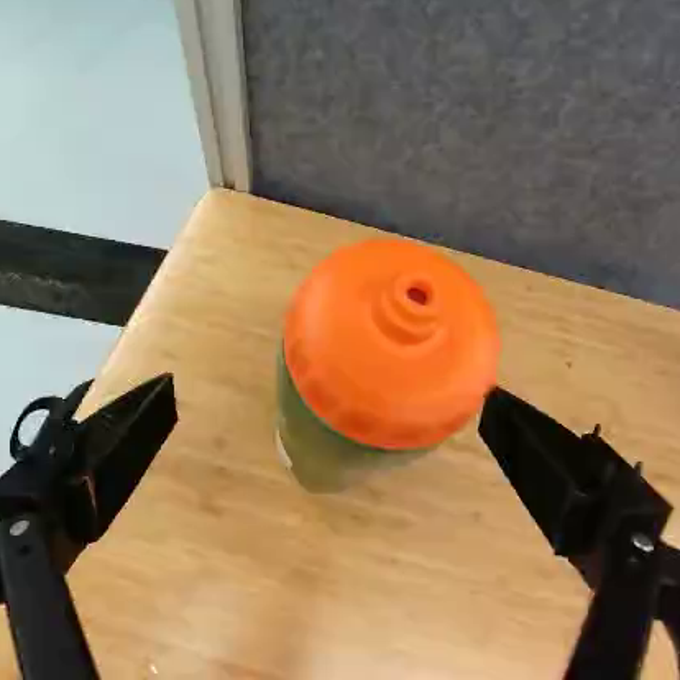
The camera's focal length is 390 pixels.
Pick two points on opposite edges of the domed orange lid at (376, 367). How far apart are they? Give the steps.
Physical size: about 6.6 cm
Edge pixels: (339, 431), (441, 255)
Size in pixels = sqrt((441 - 339)^2 + (431 - 255)^2) = 203 px
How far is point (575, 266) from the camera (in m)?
0.412
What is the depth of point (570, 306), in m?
0.384
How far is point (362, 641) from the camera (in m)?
0.243
